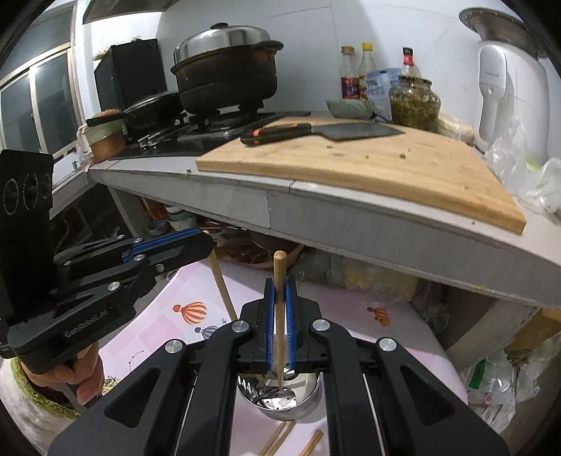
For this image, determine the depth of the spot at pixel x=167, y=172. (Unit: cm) 34.4 centimetres
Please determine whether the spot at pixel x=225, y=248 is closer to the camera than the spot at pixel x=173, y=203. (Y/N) N
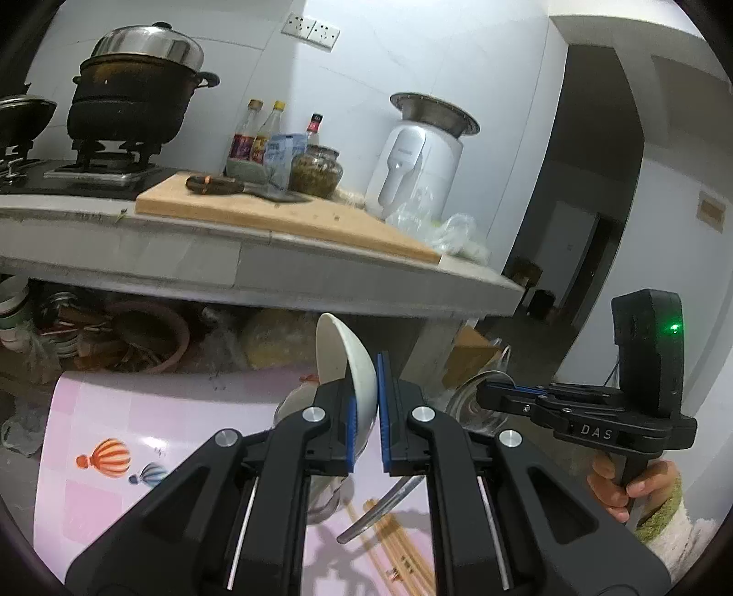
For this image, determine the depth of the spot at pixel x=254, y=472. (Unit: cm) 6.4 centimetres
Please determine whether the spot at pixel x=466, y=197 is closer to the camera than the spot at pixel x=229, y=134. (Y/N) N
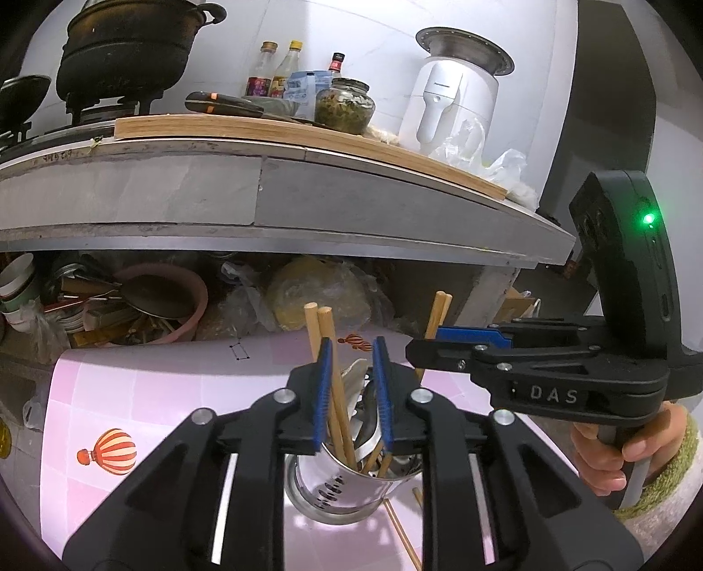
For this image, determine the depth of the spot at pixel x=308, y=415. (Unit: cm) 7.2 centimetres
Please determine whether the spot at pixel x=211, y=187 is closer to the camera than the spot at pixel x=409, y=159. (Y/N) Y
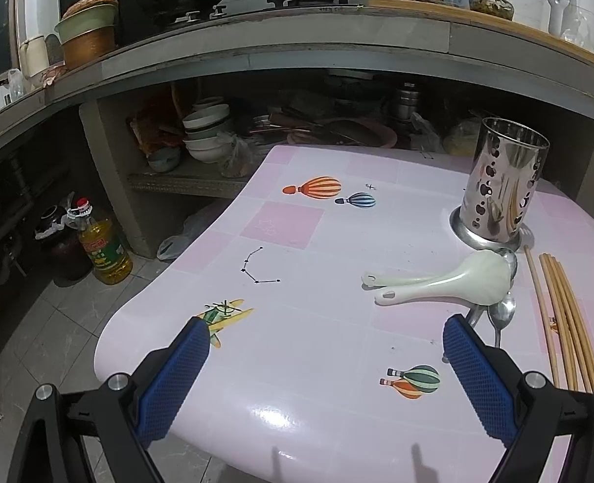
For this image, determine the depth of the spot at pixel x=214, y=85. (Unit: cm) 111.4 centimetres
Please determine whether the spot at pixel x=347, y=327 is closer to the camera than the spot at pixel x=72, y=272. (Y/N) Y
